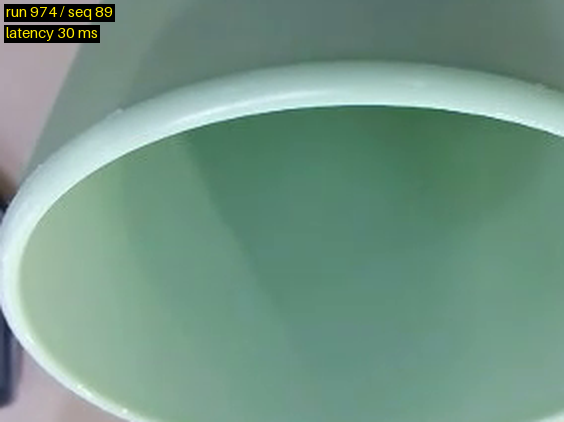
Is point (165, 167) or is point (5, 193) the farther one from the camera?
point (5, 193)
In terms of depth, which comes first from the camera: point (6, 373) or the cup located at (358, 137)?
cup located at (358, 137)
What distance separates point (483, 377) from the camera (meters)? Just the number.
0.110
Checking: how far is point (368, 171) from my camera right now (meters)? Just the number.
0.138
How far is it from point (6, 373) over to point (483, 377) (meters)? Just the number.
0.487
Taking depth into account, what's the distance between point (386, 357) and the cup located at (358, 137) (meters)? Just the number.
0.046
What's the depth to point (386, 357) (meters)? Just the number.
0.119
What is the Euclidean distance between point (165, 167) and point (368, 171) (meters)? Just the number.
0.039
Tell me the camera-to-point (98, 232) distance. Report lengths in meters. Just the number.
0.105
